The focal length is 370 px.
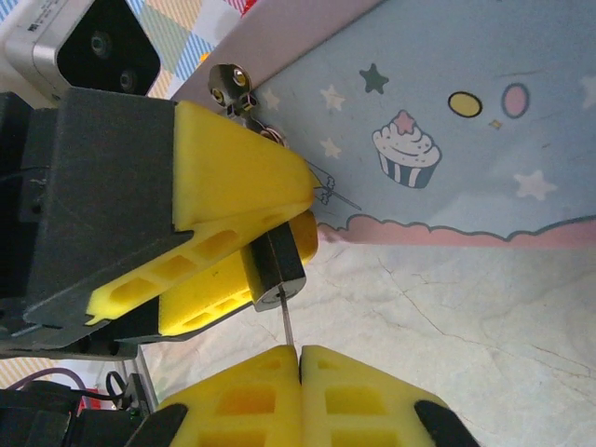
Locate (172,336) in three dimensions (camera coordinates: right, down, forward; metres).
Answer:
(-0.043, 0.040, 0.130)

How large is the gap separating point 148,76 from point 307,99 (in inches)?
4.08

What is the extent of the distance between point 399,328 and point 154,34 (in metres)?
0.673

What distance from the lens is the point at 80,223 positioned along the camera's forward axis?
0.077 meters

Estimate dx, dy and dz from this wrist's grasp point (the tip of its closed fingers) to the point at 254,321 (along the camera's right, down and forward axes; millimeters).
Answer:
(-33, 43, 201)

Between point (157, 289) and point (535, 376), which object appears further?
point (535, 376)

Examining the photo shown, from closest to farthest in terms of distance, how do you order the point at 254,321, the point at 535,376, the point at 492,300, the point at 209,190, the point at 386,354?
the point at 209,190, the point at 535,376, the point at 492,300, the point at 386,354, the point at 254,321

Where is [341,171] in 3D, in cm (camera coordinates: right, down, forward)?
(1.3, -1.4, 10.0)

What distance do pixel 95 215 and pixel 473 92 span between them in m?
0.080

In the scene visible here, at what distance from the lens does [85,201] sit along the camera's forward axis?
79 mm

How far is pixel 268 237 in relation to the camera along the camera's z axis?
10.0 centimetres

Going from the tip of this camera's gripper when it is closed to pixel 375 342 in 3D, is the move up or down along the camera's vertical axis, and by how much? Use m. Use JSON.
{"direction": "down", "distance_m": 0.026}

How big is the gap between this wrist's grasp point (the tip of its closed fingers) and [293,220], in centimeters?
4.4

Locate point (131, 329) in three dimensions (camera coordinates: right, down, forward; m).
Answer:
(-0.056, 0.036, 0.125)

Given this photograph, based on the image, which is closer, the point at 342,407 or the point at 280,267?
the point at 342,407

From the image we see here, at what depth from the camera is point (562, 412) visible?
4.71 inches

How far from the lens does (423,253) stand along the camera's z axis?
7.27 inches

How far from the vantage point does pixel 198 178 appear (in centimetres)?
8.0

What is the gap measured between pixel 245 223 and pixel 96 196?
0.033 metres

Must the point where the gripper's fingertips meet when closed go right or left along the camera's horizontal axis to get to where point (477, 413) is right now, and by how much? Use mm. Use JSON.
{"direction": "right", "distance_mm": 69}

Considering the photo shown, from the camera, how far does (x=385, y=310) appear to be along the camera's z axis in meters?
0.192

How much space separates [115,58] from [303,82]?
0.314 ft

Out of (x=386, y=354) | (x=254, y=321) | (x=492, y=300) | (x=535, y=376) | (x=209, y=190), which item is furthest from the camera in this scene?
(x=254, y=321)

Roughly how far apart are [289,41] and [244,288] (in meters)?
0.075

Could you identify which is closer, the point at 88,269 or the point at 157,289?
the point at 88,269

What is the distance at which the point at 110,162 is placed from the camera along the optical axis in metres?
0.083

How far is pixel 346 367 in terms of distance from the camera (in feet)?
0.250
